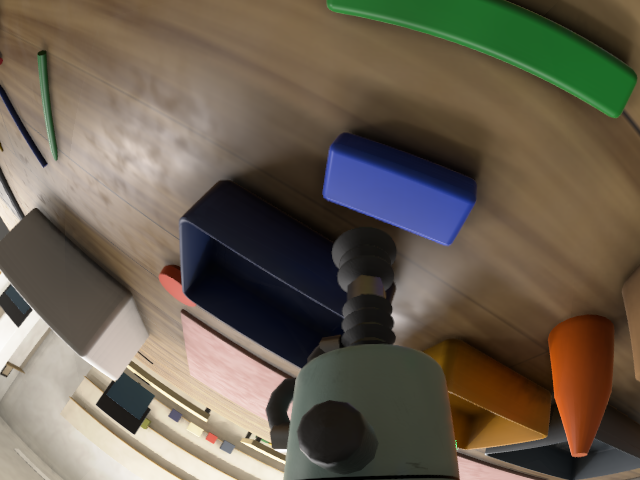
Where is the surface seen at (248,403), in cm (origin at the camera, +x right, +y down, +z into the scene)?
(-18.5, 42.2, 75.3)

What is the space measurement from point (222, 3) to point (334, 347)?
15.8 cm

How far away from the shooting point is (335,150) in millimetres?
139

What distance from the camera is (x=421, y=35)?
10.5cm

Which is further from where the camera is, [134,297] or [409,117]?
[134,297]

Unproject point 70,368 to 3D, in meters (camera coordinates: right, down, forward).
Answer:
(-4.715, 2.428, 4.529)

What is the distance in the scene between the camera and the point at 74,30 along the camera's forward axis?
0.162 metres

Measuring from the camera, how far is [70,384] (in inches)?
172.13

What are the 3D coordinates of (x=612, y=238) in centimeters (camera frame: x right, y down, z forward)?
(14.9, -0.1, 11.8)

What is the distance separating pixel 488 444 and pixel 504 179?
11.16 inches

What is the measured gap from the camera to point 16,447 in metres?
2.919

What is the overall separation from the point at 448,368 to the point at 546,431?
4.98 inches

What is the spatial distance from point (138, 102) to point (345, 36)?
0.519 ft

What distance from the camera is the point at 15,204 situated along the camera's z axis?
62.3cm

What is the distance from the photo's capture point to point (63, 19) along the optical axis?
157mm

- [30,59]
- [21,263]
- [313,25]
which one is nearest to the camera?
[313,25]

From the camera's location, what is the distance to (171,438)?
14.014 feet

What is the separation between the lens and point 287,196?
19.7cm

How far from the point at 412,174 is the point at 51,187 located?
54.3 cm

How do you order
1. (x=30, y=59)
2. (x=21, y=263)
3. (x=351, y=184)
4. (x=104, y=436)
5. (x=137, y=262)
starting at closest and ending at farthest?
1. (x=351, y=184)
2. (x=30, y=59)
3. (x=137, y=262)
4. (x=21, y=263)
5. (x=104, y=436)

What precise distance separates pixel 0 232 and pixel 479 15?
10.836 feet
